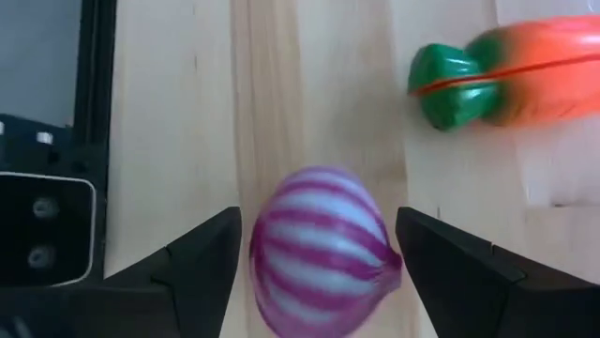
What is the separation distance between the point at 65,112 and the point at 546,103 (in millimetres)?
210

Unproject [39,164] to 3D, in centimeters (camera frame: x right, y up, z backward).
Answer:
(-10.2, 0.2, -11.9)

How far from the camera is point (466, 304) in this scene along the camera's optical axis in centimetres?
7.2

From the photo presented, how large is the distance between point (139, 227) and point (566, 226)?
0.187m

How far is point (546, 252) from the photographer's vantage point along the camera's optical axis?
122mm

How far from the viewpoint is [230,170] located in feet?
0.473

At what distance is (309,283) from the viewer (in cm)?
8.9

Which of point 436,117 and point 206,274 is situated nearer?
point 206,274

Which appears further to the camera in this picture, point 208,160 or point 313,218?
point 208,160

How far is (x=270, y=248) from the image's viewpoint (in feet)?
0.315

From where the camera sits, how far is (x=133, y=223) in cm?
14.7

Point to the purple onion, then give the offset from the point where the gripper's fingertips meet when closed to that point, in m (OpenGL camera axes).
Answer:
(320,253), offset (-0.004, -0.006, 0.019)

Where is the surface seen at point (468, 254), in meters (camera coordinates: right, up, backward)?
(0.040, -0.020, -0.071)

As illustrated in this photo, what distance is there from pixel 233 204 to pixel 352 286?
72mm

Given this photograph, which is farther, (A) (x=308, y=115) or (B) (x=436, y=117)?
(A) (x=308, y=115)

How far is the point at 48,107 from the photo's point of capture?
156 millimetres

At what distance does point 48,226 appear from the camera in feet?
0.376
